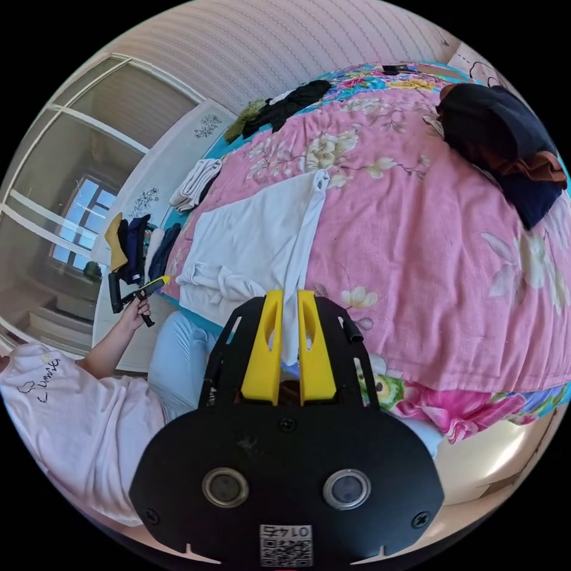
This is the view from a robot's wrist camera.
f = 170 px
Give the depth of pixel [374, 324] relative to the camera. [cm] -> 20.3 cm
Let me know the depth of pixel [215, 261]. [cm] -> 47.4 cm
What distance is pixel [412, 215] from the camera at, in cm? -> 20.1 cm
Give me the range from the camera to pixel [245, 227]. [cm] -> 43.5 cm
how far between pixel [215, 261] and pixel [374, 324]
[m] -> 0.439 m
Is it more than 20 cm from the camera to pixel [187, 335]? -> yes
